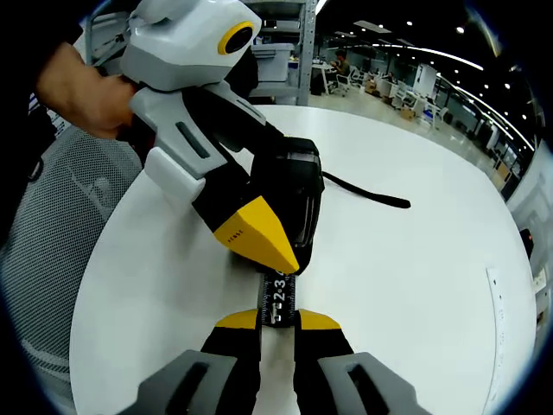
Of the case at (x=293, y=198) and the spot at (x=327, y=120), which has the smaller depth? It's the case at (x=293, y=198).
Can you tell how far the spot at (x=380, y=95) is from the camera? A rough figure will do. Close to 3388 mm.
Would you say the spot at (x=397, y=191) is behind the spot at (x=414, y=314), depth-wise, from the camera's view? Yes.
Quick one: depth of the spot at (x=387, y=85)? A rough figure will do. I'd estimate 3016 mm.
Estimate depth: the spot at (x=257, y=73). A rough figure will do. Somewhere near 730 mm.
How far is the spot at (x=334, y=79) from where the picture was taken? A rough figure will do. That's 3279 mm.
